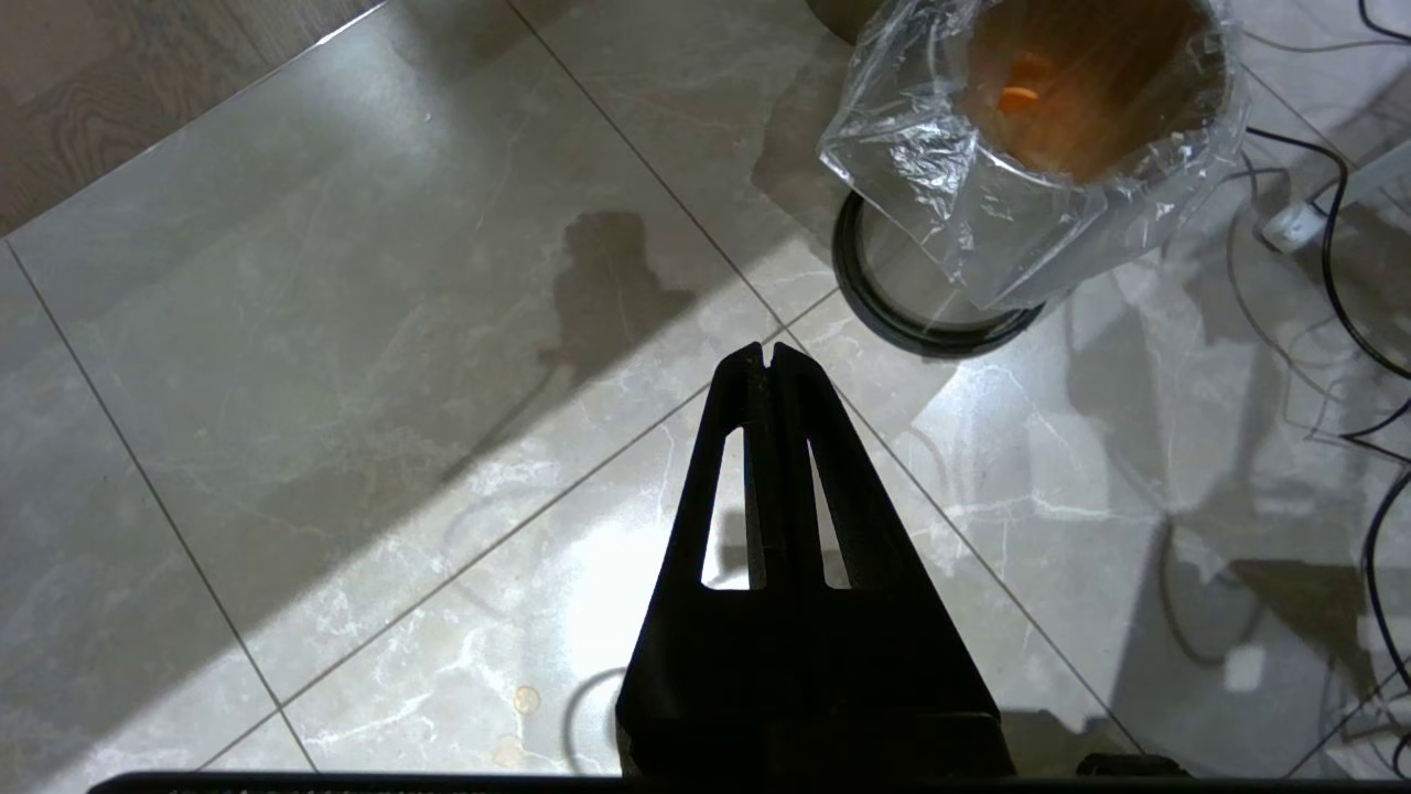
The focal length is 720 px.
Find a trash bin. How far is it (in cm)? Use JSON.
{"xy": [1036, 130], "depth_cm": 66.7}
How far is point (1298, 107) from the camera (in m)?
0.825
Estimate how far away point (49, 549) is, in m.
0.742
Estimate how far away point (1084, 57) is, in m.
0.592
